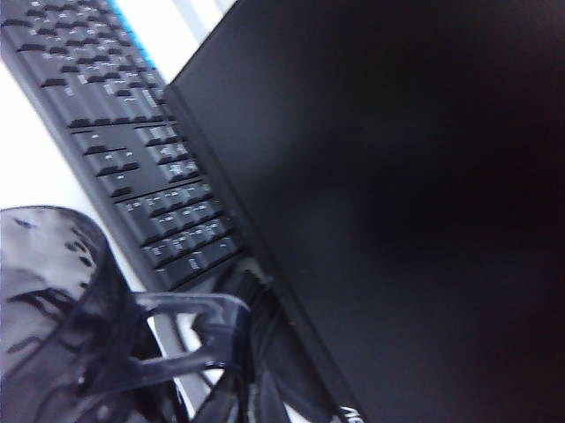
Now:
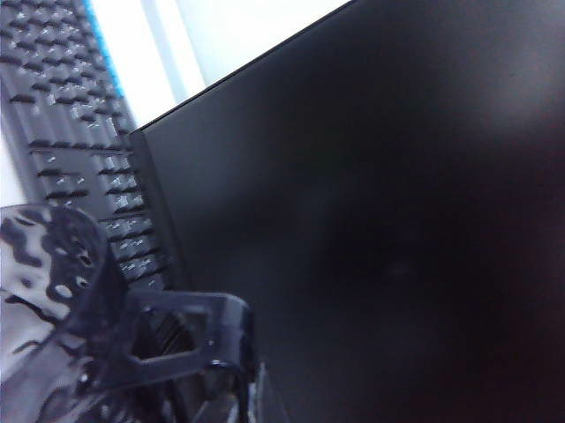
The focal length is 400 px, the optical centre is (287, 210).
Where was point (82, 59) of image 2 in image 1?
[105, 37]
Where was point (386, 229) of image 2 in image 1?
[473, 105]
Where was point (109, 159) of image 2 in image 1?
[154, 130]
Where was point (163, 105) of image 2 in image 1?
hidden
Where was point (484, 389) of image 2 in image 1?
out of view
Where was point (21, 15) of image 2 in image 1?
[36, 3]
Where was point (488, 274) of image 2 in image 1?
out of view
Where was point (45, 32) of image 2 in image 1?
[63, 16]
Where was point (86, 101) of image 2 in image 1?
[118, 77]
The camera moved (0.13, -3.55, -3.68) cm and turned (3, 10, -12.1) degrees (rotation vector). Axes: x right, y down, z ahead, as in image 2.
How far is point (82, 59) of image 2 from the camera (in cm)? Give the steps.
In image 1: (105, 37)
Lens distortion: small
Corrected for the turn = (105, 37) rotated by (-3, -10, 12.1) degrees = (62, 3)
Parallax in y = 3 - 59 = -56 px
Pixels from centre = 3 - 210 = -207 px
Depth = (focal length * move down - pixels from centre * move ahead) / parallax = (400 * (-3.55) - (-207) * (-3.68)) / (-56) = (-1420 - 761.76) / (-56) = -2181.76 / (-56) = 39.0 cm
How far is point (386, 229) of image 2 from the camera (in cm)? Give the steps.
In image 1: (473, 105)
Lens distortion: small
Corrected for the turn = (473, 105) rotated by (-3, -10, 12.1) degrees = (407, 164)
Parallax in y = 164 - 229 = -65 px
Pixels from centre = 164 - 210 = -46 px
Depth = (focal length * move down - pixels from centre * move ahead) / parallax = (400 * (-3.55) - (-46) * (-3.68)) / (-65) = (-1420 - 169.28) / (-65) = -1589.28 / (-65) = 24.5 cm
